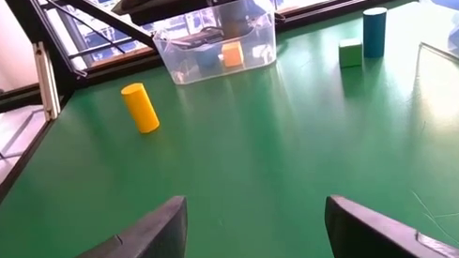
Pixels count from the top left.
move needed by the fingertips to reach the small green block located at (351,45), gripper frame
1: 16 centimeters right, 5 centimeters up, 36 centimeters forward
2: 16 centimeters right, 5 centimeters down, 36 centimeters forward
3: 16 centimeters left, 5 centimeters up, 36 centimeters forward
4: 16 centimeters left, 5 centimeters down, 36 centimeters forward
1
Please give the horizontal and the vertical move that line up the jaws with the blue cylinder located at (374,15).
1: 19 centimeters right, 9 centimeters up
2: 19 centimeters left, 9 centimeters up
3: 19 centimeters right, 9 centimeters down
4: 19 centimeters left, 9 centimeters down
1
Left or right: where is the yellow block located at (134,94) relative to the jaws?
1: right
2: left
2
